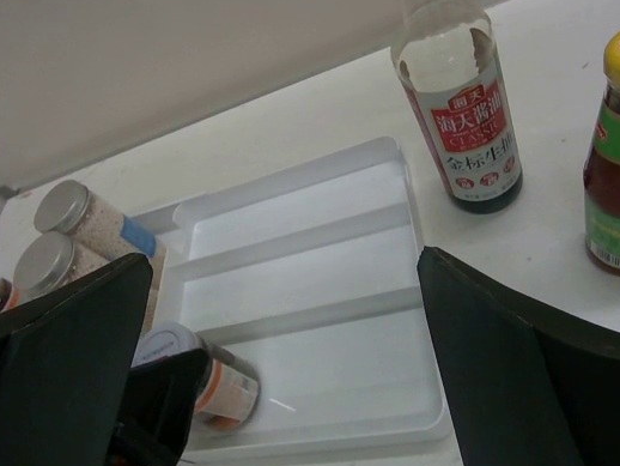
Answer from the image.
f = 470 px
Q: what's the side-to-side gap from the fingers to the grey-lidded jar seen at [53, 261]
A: Left: 200 millimeters
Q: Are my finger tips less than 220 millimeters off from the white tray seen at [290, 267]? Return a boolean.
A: False
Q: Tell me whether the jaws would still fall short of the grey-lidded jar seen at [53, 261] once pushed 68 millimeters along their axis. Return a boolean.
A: True
